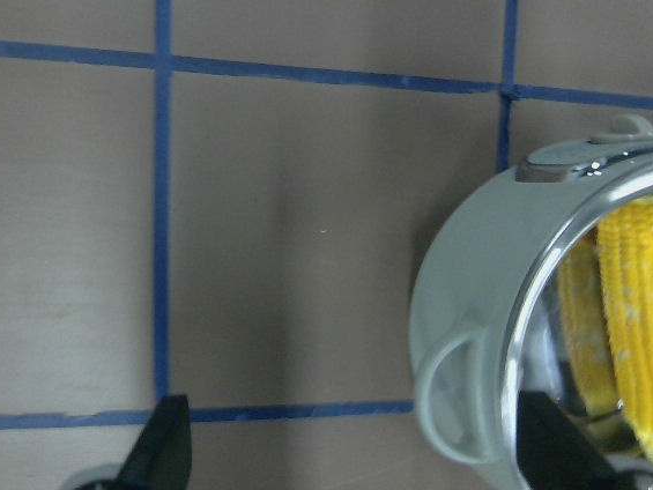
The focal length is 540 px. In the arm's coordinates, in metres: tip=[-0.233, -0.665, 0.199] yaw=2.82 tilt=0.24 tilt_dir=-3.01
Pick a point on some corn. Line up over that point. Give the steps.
Corn: pixel (577, 276)
Spot straight below the gripper: (262, 296)
Offset right in the picture ≈ 0.209 m
Offset up in the picture ≈ 0.009 m
Picture right, in the arm's axes = (cos(yaw), sin(yaw)) = (cos(2.82), sin(2.82)) = (-0.949, 0.316)
Picture up, in the arm's axes = (-sin(yaw), cos(yaw)) = (-0.316, -0.949)
Move = offset right * picture right + offset up * picture up = 0.209 * (-0.949, 0.316) + 0.009 * (-0.316, -0.949) = (-0.201, 0.058) m
New position = tip + move = (-0.233, -0.665) + (-0.201, 0.058) = (-0.434, -0.607) m
Length of the move = sqrt((-0.201)^2 + 0.058^2) = 0.209 m
Lined up to begin with (within 0.02 m)? 0.209 >= 0.02, so no
